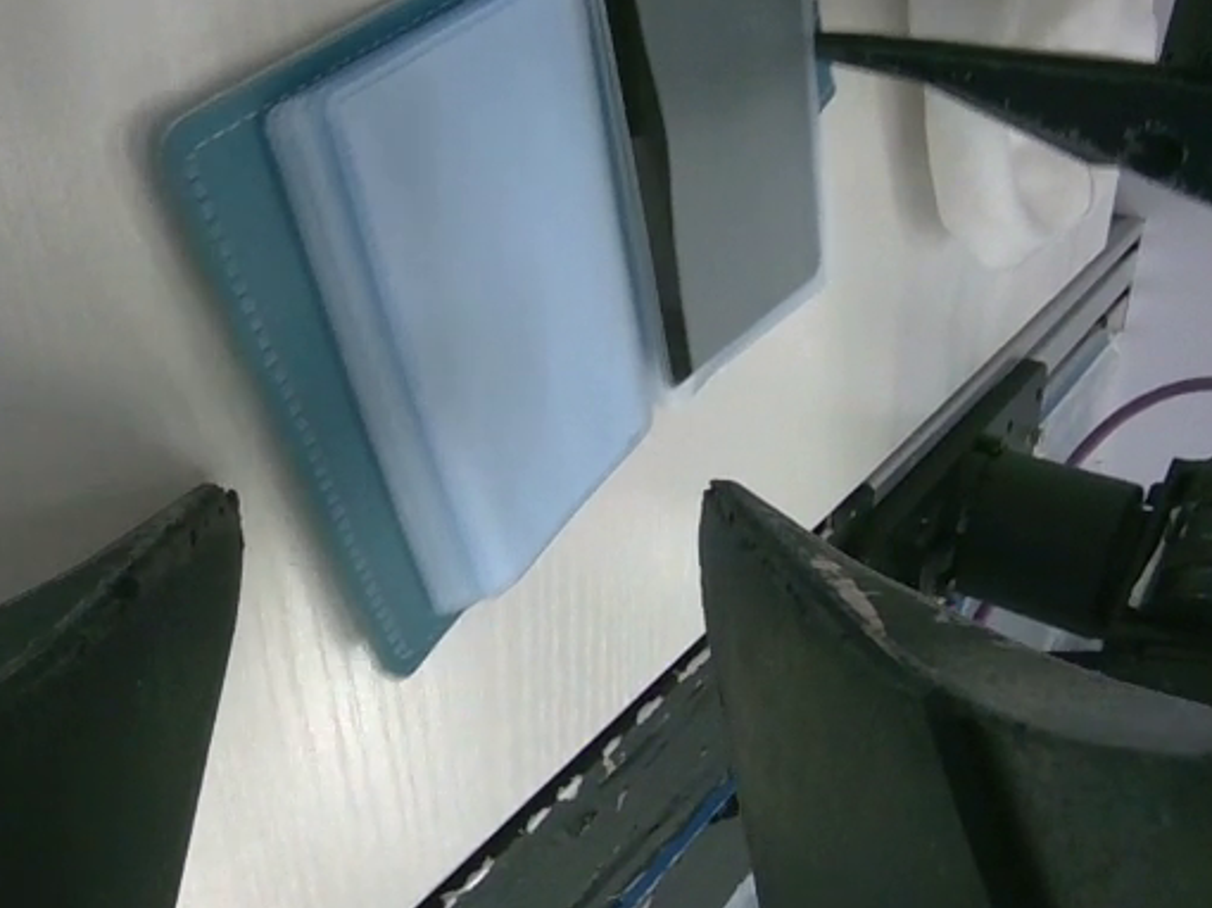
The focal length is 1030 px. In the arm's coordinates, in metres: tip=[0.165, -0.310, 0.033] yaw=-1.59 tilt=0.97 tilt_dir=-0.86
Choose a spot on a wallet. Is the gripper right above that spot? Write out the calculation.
Wallet: pixel (493, 196)
Spot straight below the gripper: (355, 464)
Offset right in the image ≈ 0.022 m
Offset up in the image ≈ 0.041 m
Image right, in the arm's axes = (cos(yaw), sin(yaw)) = (cos(-1.59), sin(-1.59)) = (-0.019, -1.000)
Image up, in the arm's axes = (-sin(yaw), cos(yaw)) = (1.000, -0.019)
Move = offset right · image right + offset up · image up = 0.022 · (-0.019, -1.000) + 0.041 · (1.000, -0.019) = (0.041, -0.023) m
Goal = tip + move = (0.165, -0.310) + (0.041, -0.023) = (0.206, -0.333) m
Distance to move = √(0.041² + (-0.023)²) = 0.047 m
Lined up (within 0.02 m)? 0.047 ≥ 0.02, so no
